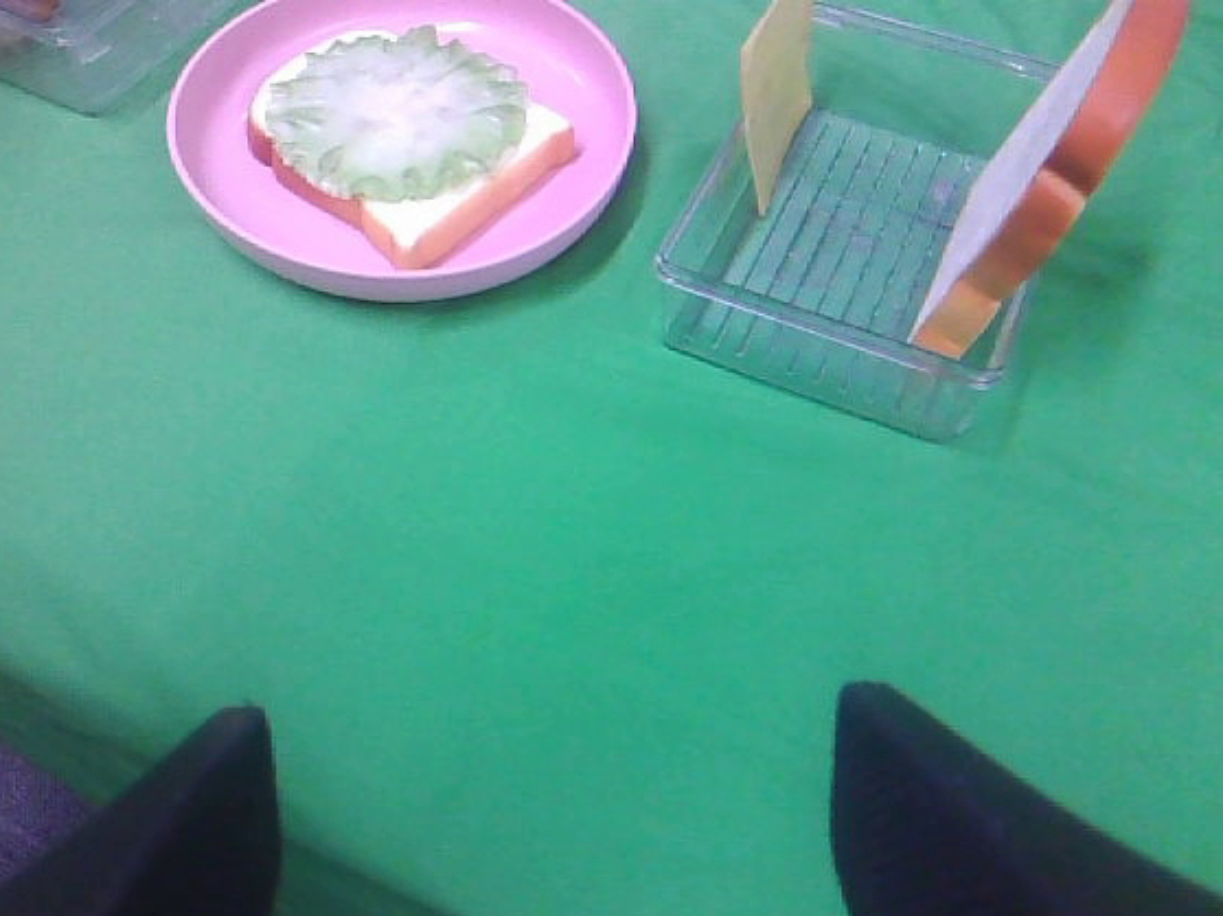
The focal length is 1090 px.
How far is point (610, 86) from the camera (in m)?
0.507
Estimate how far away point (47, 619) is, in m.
0.387
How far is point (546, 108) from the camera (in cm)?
50.0
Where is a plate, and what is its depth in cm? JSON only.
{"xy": [570, 66], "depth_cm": 52.9}
